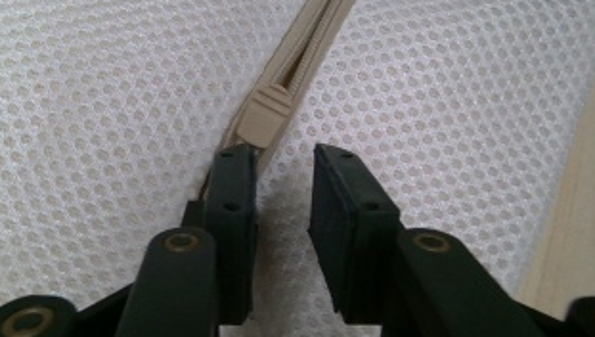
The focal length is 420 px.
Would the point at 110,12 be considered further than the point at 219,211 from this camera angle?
Yes

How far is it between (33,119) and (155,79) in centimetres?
3.4

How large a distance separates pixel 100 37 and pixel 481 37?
0.112m

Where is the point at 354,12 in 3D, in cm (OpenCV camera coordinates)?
(1.7, -4.7, 12.9)

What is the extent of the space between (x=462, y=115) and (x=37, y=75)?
121 mm

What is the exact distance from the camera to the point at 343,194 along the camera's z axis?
8.1cm

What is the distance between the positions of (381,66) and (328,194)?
0.177 feet

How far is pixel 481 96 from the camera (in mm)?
128

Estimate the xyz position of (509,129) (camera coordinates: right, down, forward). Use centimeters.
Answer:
(6.1, -1.1, 12.8)

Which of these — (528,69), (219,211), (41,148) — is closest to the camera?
(219,211)

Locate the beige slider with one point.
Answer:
(268, 115)

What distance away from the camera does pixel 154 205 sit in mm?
102

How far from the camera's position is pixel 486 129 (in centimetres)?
12.6

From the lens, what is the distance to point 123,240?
100mm

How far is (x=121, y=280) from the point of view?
94 mm

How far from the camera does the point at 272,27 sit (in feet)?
0.405

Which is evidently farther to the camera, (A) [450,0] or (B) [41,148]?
(A) [450,0]

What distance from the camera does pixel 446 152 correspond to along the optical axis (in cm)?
12.2
